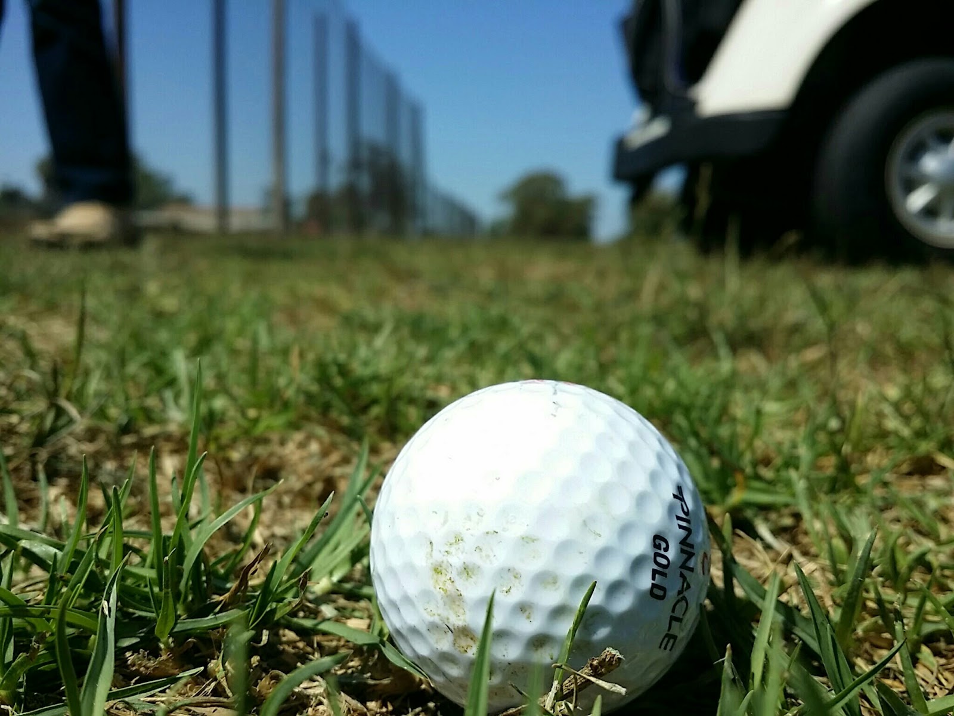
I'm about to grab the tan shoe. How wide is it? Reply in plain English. Best guess: 11cm.
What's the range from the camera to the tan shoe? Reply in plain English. Depth: 264cm.
